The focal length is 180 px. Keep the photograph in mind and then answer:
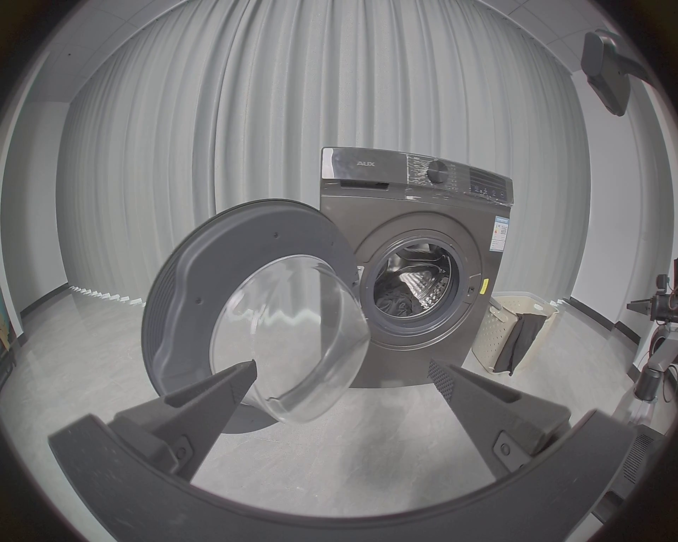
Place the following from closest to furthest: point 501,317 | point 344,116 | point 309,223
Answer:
point 309,223 → point 501,317 → point 344,116

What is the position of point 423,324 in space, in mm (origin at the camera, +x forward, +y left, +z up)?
(588, -294, -189)

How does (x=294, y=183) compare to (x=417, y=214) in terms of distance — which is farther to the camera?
(x=294, y=183)

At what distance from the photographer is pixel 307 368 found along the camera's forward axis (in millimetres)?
388

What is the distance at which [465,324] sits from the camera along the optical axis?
1.860 ft

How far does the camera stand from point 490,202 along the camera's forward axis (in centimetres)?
42.4

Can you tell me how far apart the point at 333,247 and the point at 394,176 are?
0.248m

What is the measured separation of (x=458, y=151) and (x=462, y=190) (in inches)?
28.98

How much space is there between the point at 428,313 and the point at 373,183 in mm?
491

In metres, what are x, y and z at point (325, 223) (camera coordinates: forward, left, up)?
(0.322, 0.025, 0.083)

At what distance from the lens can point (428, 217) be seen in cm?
46.1

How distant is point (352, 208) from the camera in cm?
45.3

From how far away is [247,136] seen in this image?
0.791m

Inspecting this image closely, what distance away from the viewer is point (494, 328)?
68.5 cm

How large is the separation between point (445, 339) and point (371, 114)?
113.8 centimetres

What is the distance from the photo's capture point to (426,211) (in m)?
0.448

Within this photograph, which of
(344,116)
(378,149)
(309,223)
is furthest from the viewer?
(344,116)

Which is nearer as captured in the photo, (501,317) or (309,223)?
(309,223)

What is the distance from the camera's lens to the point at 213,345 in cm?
20.1

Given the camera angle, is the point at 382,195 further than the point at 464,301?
No

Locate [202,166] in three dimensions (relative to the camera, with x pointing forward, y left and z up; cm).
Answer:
(80.8, 77.1, 58.9)

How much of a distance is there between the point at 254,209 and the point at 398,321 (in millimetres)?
596

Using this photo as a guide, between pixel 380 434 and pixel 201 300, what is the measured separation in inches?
27.14
